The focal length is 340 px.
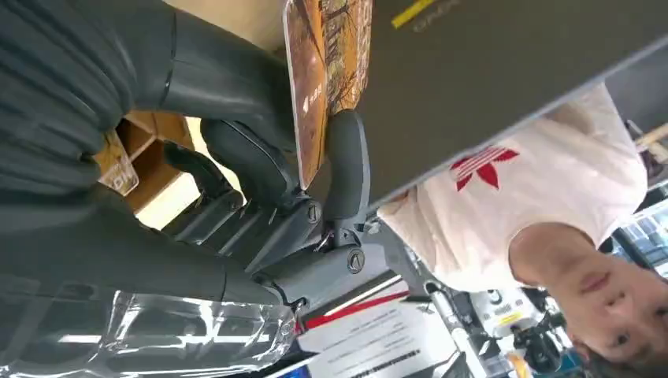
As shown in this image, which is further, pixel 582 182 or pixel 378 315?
pixel 378 315

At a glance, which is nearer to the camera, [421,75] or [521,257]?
[421,75]

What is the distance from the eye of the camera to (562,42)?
177 mm

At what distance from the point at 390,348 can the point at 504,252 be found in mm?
7022

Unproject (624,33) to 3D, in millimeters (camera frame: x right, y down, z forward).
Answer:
(138, -75, 160)

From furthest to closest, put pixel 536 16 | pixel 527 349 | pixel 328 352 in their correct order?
1. pixel 328 352
2. pixel 527 349
3. pixel 536 16

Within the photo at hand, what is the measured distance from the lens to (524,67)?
7.24 inches

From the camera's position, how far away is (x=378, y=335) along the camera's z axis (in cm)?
703.2

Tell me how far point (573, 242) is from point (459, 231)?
20.1 centimetres

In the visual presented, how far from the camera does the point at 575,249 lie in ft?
1.854

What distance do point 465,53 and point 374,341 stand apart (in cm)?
755.3

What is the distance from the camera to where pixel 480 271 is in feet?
2.324

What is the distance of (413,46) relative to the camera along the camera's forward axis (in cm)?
24.2

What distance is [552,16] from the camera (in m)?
0.188

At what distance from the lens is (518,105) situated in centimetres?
17.5

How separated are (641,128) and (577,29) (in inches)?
99.98

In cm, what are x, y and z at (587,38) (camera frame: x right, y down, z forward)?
(12.8, -7.8, 17.0)
